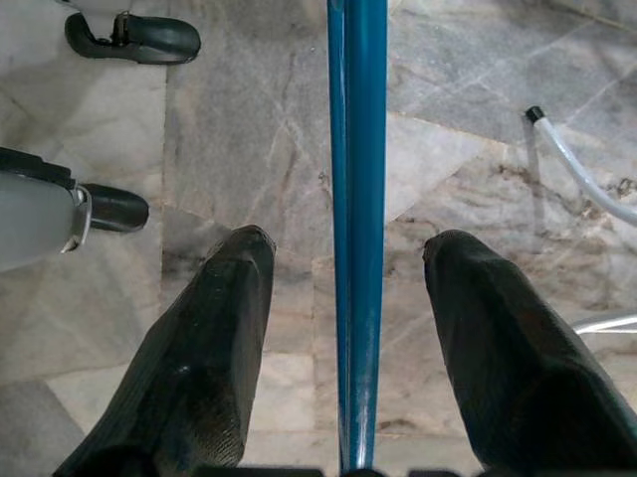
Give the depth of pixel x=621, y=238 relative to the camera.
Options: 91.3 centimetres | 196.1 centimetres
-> 91.3 centimetres
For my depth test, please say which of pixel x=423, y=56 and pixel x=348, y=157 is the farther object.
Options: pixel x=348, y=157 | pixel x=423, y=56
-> pixel x=423, y=56
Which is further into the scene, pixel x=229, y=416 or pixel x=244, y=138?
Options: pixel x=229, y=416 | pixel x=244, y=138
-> pixel x=244, y=138
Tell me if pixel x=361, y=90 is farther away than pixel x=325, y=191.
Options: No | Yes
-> No
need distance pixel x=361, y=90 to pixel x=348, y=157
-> 1.3 centimetres
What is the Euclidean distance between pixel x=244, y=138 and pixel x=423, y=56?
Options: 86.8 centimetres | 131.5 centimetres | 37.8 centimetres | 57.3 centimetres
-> 37.8 centimetres
